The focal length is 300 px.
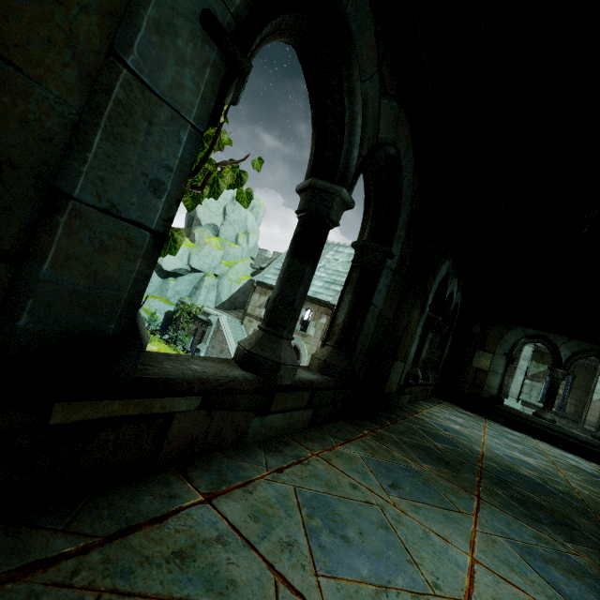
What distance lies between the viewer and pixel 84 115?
76 centimetres

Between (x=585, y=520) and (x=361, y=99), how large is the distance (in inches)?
138

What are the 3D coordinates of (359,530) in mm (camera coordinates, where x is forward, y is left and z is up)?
(1271, -252, -975)

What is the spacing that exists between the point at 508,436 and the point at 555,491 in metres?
2.76

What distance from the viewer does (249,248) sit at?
33.8 m

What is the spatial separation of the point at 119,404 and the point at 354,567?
1000 mm

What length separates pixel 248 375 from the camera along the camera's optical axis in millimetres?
1617

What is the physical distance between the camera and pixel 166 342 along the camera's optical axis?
24328 mm

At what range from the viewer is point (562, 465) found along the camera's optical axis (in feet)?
14.3

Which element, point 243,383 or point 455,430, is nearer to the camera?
point 243,383

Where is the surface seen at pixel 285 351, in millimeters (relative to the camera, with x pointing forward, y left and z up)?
(1743, 84, -297)

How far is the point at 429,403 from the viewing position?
5.92m

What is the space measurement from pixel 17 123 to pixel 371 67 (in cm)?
173

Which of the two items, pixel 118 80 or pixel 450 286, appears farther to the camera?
pixel 450 286

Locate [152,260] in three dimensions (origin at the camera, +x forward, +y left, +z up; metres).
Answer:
(0.98, 0.48, 0.13)

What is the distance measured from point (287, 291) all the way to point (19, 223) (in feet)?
4.02

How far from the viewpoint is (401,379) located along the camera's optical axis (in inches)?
164

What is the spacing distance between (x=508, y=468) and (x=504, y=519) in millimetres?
1603

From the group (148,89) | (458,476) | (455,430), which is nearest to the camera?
(148,89)

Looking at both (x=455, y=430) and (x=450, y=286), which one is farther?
(x=450, y=286)

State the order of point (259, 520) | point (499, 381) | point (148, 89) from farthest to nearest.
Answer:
point (499, 381)
point (259, 520)
point (148, 89)

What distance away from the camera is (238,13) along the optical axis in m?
1.00

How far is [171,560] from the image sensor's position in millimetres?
846
